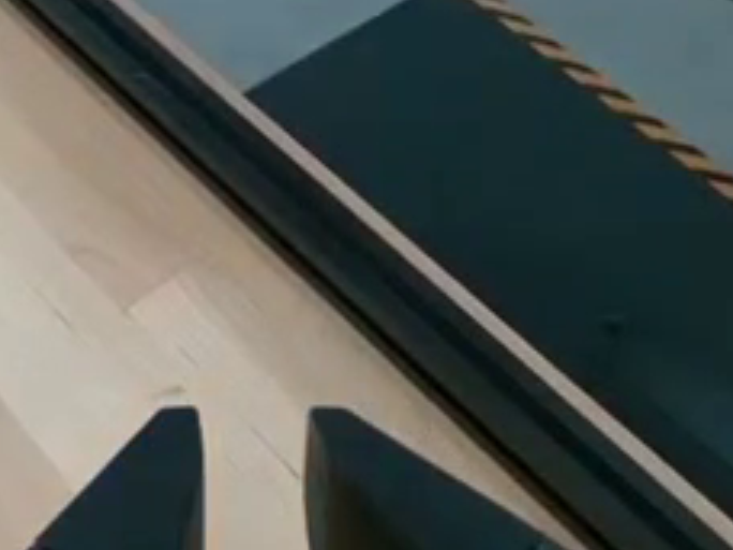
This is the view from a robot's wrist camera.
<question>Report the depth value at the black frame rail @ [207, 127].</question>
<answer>354mm</answer>
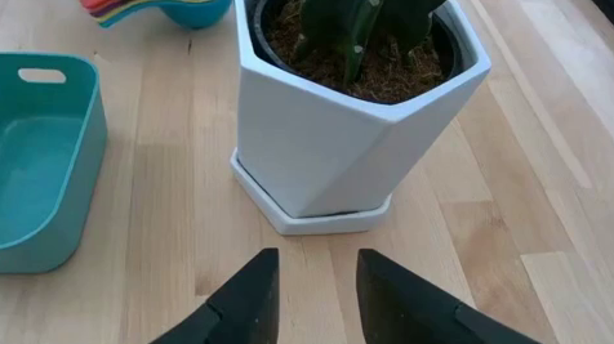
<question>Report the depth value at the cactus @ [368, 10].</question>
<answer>187mm</answer>
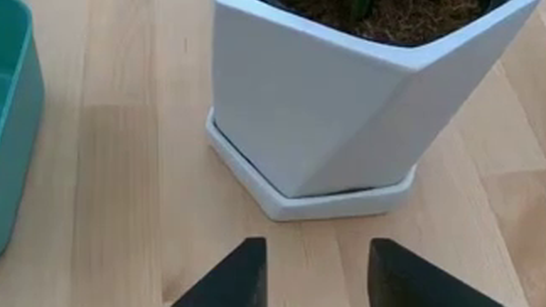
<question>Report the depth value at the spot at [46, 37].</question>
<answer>370mm</answer>
